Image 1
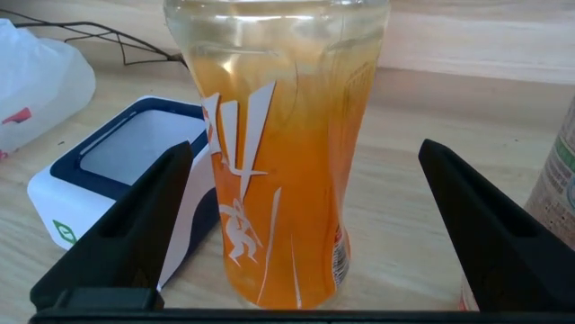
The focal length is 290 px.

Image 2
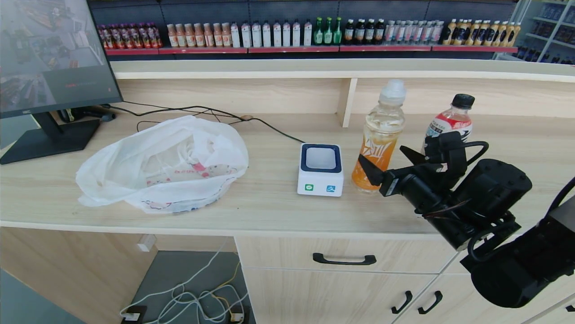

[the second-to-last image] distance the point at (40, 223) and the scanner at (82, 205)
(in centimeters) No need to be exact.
10
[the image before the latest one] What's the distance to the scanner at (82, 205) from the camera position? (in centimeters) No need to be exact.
16
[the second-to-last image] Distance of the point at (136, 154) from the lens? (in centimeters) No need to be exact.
20
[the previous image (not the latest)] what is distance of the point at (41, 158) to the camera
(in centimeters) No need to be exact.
29
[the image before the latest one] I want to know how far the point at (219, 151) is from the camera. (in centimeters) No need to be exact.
10
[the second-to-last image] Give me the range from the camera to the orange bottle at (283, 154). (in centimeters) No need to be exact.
10
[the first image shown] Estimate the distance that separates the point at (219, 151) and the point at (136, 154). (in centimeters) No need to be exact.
12
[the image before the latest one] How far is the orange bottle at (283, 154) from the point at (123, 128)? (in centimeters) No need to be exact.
16
